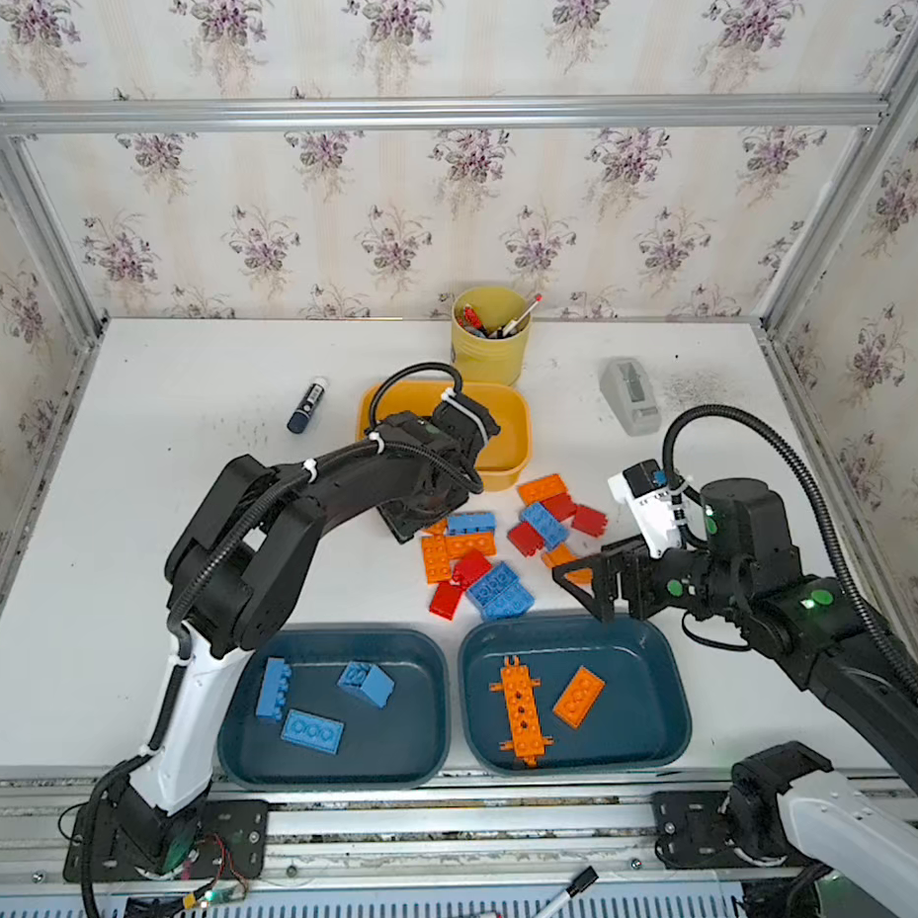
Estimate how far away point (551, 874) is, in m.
0.728
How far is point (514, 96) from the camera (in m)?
1.004
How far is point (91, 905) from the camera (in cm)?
67.6
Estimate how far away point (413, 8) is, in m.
0.909
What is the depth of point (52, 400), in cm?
116.0
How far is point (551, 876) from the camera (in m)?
0.727
